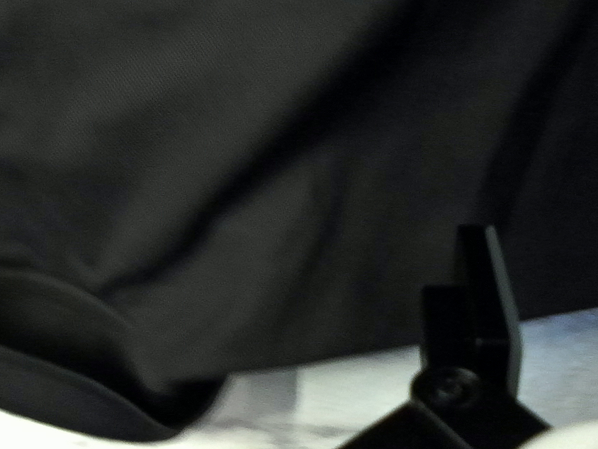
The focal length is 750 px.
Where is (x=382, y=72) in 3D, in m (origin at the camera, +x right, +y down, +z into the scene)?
(0.023, -0.041, 0.202)

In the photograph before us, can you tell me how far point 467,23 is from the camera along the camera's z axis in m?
0.190

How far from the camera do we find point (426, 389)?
103 millimetres

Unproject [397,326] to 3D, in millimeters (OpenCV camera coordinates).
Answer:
(30, 31, 222)

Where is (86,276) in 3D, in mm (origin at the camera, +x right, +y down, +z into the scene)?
(-69, 17, 255)

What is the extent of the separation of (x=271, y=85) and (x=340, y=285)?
2.41 inches

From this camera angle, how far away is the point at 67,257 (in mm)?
255

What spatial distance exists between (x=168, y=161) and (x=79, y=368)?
0.280 ft

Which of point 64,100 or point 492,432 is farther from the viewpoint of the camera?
point 64,100

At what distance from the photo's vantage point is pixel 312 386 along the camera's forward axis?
26.2 centimetres

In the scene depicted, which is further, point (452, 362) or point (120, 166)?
point (120, 166)

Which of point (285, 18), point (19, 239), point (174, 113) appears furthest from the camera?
point (19, 239)

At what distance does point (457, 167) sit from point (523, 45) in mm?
37

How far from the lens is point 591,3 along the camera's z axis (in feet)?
0.589

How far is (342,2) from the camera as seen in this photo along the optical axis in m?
0.192

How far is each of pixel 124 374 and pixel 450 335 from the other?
0.524 ft

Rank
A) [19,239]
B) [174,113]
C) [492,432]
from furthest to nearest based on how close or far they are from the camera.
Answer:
1. [19,239]
2. [174,113]
3. [492,432]

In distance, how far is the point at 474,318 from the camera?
11.4cm

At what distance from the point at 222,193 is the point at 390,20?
7.1 cm

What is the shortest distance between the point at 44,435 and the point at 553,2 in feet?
0.822

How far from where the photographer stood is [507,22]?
186mm

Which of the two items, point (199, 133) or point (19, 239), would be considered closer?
point (199, 133)

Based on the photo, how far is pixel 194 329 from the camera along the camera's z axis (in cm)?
23.3
